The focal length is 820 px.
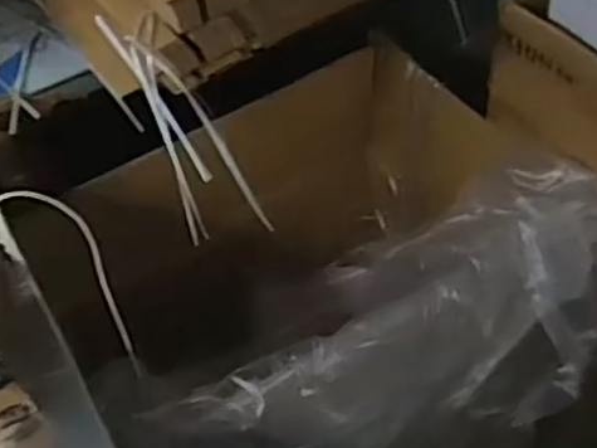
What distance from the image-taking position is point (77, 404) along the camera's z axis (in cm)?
76.0

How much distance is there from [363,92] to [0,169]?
578 mm

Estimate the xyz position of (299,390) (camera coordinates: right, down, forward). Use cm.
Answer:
(0.2, 18.7, 93.0)

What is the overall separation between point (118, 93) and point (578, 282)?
24.58 inches

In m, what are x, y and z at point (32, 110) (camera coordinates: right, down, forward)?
(-0.338, -0.145, 1.054)

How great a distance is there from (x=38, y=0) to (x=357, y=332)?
652 mm

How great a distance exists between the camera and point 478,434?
3.622 feet

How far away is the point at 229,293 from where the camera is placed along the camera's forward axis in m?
1.429

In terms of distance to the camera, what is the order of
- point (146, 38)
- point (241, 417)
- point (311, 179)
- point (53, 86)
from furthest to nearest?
1. point (311, 179)
2. point (53, 86)
3. point (146, 38)
4. point (241, 417)

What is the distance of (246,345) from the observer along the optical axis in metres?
1.486

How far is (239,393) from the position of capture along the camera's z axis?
88.4 cm

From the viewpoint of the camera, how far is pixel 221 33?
994 mm

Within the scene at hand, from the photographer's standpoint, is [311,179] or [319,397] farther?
[311,179]

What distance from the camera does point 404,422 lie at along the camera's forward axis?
3.375ft

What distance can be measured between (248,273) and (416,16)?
71.0cm

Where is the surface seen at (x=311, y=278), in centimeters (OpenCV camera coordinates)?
(2.4, 9.9, 149.1)

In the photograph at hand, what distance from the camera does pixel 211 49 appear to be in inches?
39.44

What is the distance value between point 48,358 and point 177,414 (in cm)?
14.5

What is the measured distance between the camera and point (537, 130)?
1034mm

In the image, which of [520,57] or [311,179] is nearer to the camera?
[520,57]

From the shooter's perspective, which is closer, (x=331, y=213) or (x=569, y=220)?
(x=569, y=220)

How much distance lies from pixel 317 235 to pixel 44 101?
54.5cm

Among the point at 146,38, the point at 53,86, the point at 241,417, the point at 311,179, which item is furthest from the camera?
the point at 311,179
